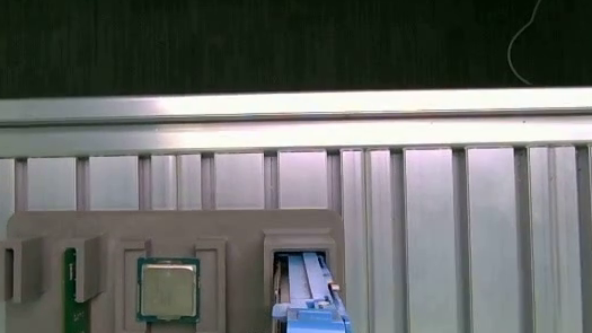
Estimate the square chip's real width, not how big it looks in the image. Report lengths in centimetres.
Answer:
The breadth of the square chip is about 3.5 centimetres.
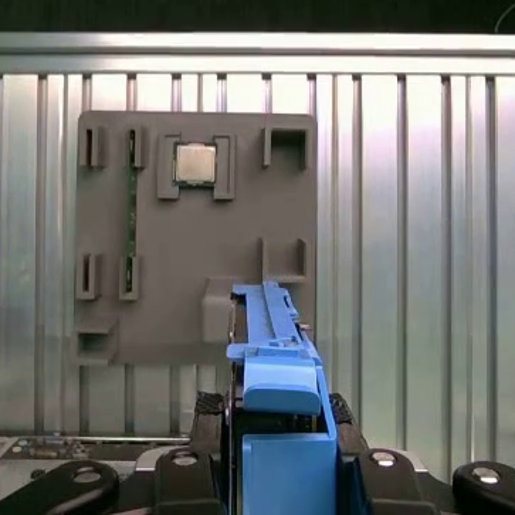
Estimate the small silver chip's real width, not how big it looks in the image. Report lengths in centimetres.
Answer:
The breadth of the small silver chip is about 3.3 centimetres.
